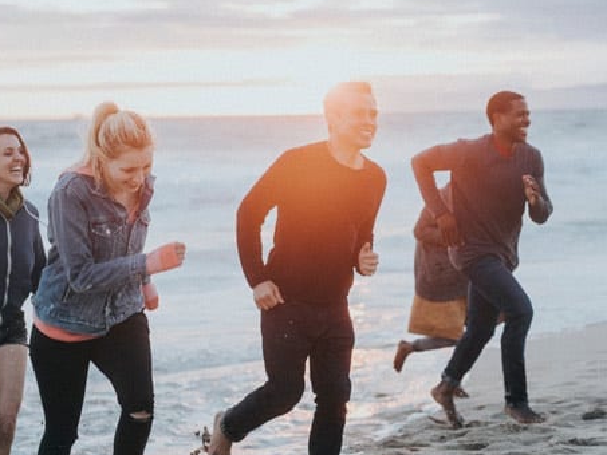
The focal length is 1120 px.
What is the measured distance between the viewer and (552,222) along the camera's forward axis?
74.2ft

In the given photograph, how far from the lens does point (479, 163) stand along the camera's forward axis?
6.67 m

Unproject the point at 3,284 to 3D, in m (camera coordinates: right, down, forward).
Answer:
(-1.36, 0.26, 5.06)

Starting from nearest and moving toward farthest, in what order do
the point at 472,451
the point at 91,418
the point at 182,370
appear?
the point at 472,451, the point at 91,418, the point at 182,370

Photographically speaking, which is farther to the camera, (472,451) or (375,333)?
(375,333)

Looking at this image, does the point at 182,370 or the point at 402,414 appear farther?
the point at 182,370

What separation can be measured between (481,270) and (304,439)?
1.57m

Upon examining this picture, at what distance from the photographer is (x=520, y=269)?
15747 mm

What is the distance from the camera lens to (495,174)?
665cm

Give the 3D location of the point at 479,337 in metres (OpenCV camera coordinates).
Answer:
(1.07, 0.68, 6.90)

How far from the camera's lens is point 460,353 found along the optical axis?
695cm

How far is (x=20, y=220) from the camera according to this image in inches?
204

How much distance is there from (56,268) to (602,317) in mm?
8246

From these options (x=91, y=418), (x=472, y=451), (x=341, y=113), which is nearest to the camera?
(x=341, y=113)

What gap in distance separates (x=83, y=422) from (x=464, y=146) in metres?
3.15

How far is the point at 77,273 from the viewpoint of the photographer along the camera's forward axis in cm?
444

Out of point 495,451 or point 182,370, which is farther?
point 182,370

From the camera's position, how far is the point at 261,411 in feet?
17.8

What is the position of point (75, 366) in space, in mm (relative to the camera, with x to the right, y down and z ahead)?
(-949, 578, 4679)

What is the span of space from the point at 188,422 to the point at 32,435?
1.05 meters

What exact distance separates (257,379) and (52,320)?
4.50 metres

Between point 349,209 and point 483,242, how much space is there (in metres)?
1.73

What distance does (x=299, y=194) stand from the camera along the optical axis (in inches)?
203
